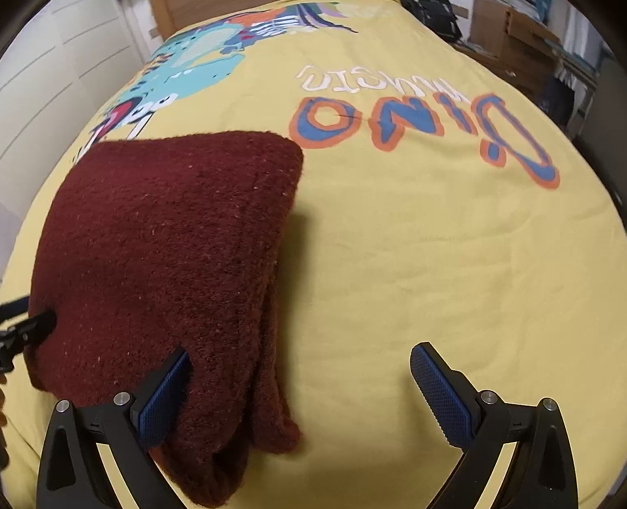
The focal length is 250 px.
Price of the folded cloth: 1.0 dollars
1. What's the depth to the surface at 315,244 in cm?
17.6 centimetres.
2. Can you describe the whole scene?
A folded dark red cloth lies on a yellow sheet printed with colorful cartoon figures and lettering. Black gripper fingers with blue pads reach in from the bottom of the view. Boxes and other items can be seen in the background at the upper right.
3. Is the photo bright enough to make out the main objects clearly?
Yes, the scene is lit well enough to see the main objects clearly.
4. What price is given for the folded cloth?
1.0 dollars
5. Is the bedspread at 434,257 in excess of 22 centimetres from the lens? Answer yes or no.
No.
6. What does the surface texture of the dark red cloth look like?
It looks fuzzy and napped, with small pale specks of lint.
7. what depth is the surface at 196,93 at
Report lengths in cm.
36.0 centimetres.
8. need distance the surface at 315,244 to the surface at 326,185
Report lengths in cm.
5.6 centimetres.
